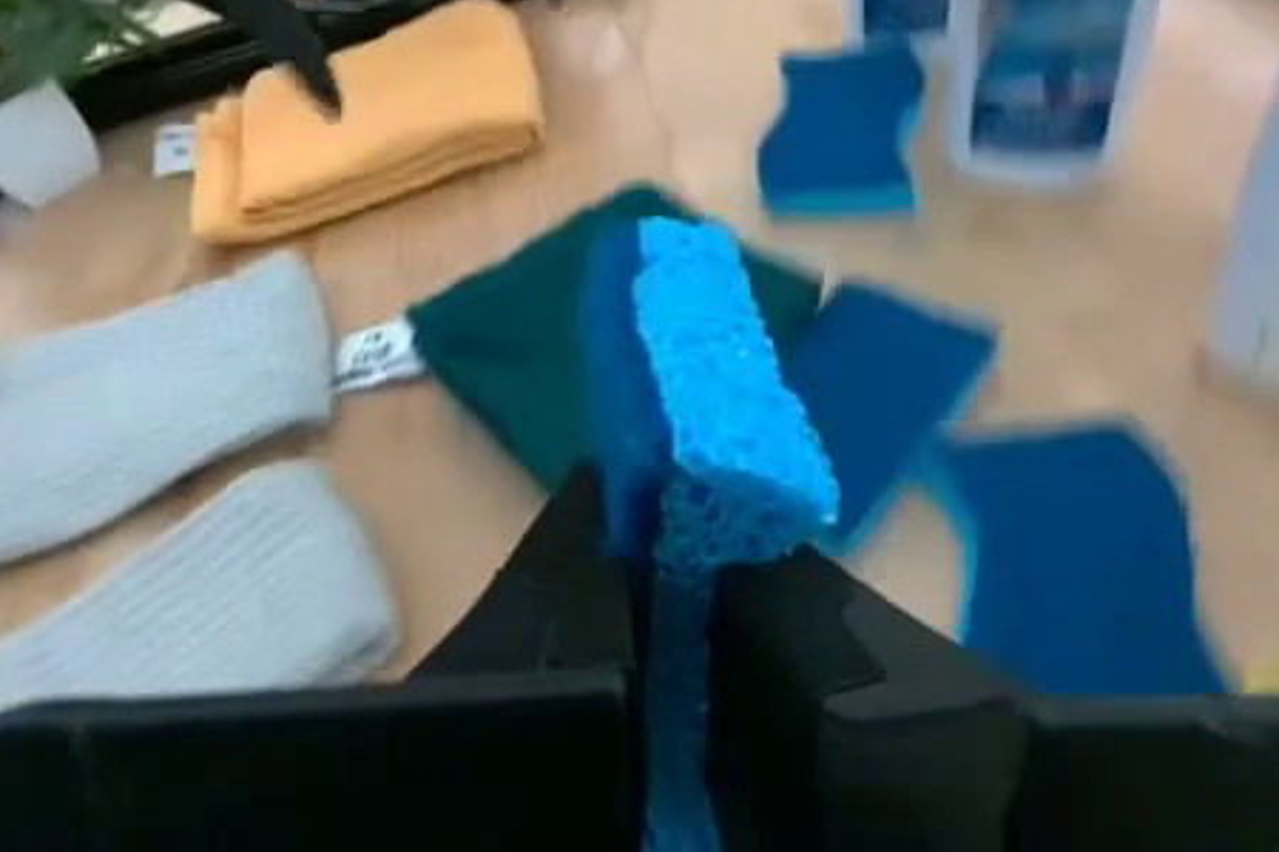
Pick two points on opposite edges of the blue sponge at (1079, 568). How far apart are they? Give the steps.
Physical size ≈ 6.1 cm
Opposite edges: (971, 591), (1188, 545)
Apparent size = √((1188 - 971)² + (591 - 545)²) = 222 px
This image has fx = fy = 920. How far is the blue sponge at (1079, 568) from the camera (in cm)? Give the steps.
Distance from the camera = focal length × physical size / apparent size = 920 × 6.1 / 222 = 25.3 cm
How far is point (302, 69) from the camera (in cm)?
19.8
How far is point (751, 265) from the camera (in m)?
0.357
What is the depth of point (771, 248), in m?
0.400
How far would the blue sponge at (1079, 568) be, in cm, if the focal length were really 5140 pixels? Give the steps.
Distance from the camera = focal length × physical size / apparent size = 5140 × 6.1 / 222 = 141.2 cm
